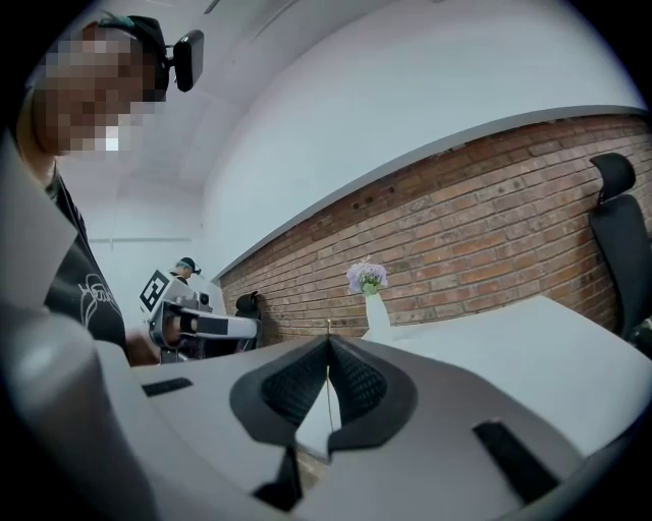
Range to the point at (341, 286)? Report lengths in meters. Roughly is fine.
0.86 m
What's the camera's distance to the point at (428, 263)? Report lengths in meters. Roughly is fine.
0.59 m
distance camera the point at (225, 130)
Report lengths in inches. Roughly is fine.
60 in
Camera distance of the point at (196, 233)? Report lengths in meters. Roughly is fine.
2.18 m
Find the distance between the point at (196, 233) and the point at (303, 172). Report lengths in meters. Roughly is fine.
2.55 m
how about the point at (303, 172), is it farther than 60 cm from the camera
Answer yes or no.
yes
